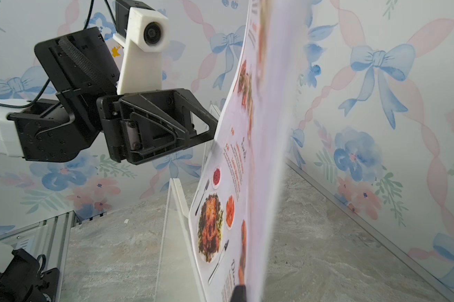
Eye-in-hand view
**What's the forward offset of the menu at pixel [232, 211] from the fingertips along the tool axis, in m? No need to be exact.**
0.05 m

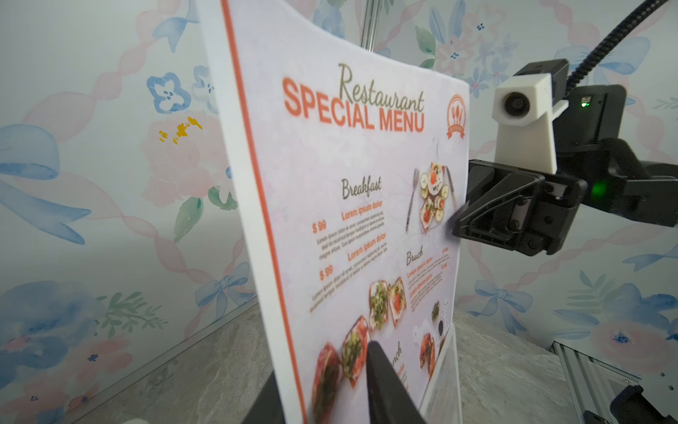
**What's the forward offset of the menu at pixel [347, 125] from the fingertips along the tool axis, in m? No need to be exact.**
0.03 m

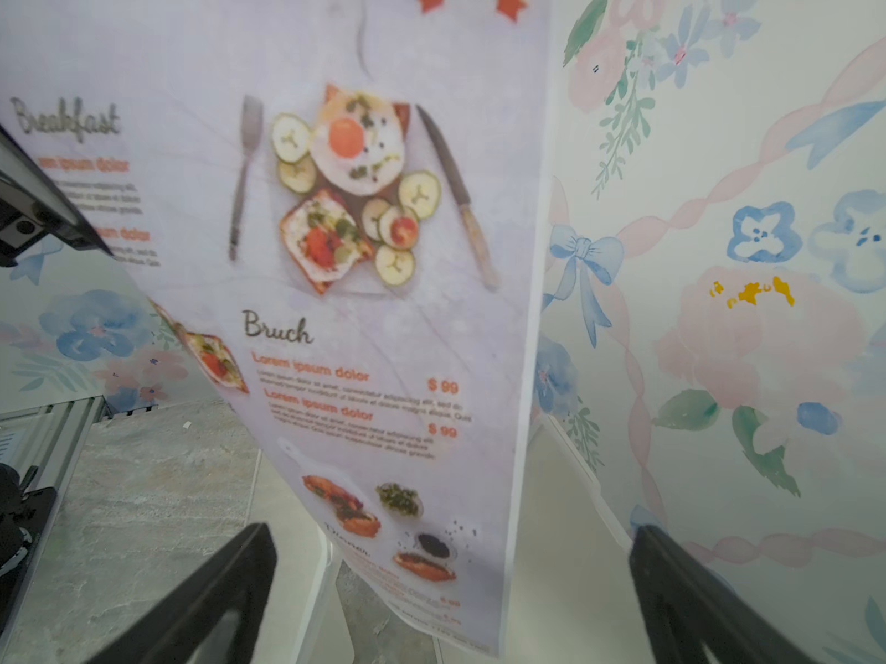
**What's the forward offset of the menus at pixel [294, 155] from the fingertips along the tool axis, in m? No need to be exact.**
0.04 m

